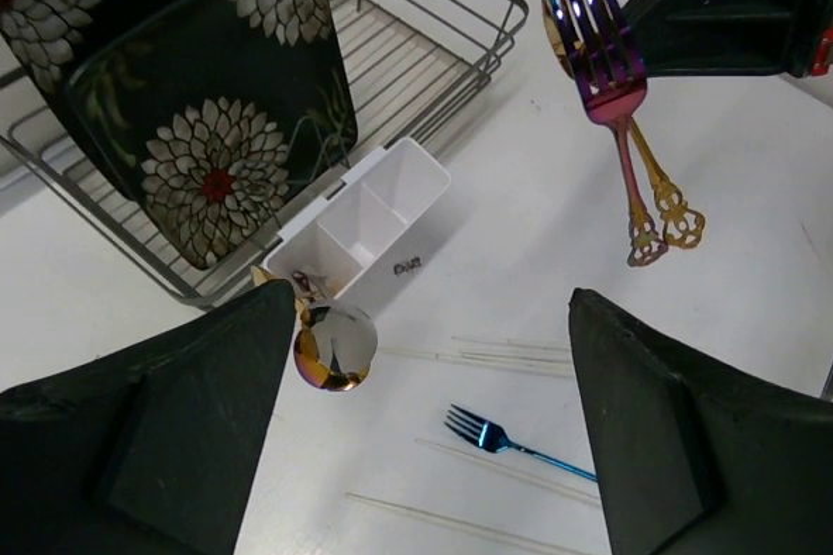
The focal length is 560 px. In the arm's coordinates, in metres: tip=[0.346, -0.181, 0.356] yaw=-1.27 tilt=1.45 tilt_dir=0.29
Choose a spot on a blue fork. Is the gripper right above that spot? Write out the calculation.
Blue fork: pixel (481, 433)
Spot straight below the gripper: (392, 484)
Error right in the image ≈ 0.072 m
Error up in the image ≈ 0.042 m
Image right, in the arm's axes = (cos(yaw), sin(yaw)) = (cos(-1.27), sin(-1.27)) = (0.296, -0.955)
Image up, in the arm's axes = (-sin(yaw), cos(yaw)) = (0.955, 0.296)
Move = error right × image right + error up × image up = 0.072 × (0.296, -0.955) + 0.042 × (0.955, 0.296) = (0.061, -0.056) m
New position = tip + move = (0.346, -0.181) + (0.061, -0.056) = (0.407, -0.237) m
Length of the move = √(0.061² + (-0.056)²) = 0.083 m
Lined up (within 0.02 m)? 0.083 ≥ 0.02, so no
